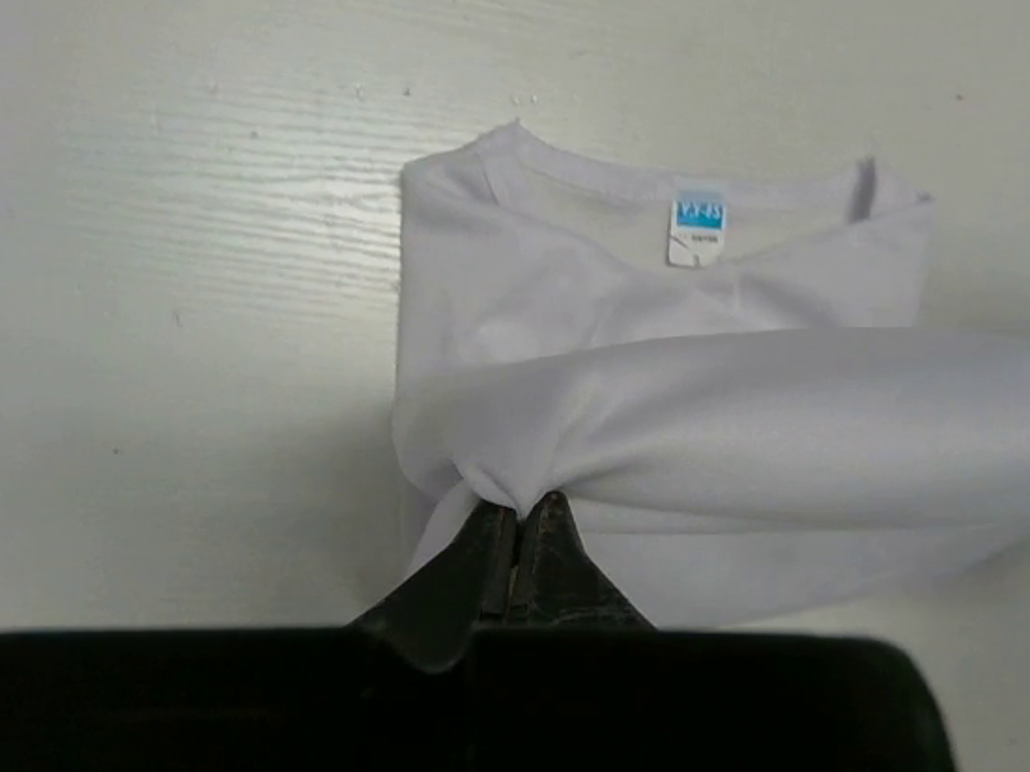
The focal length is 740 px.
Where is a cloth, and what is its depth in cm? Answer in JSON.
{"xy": [857, 430], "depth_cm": 17.7}
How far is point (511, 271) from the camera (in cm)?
29.0
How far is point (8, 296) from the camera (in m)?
0.248
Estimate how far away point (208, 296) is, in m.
0.265
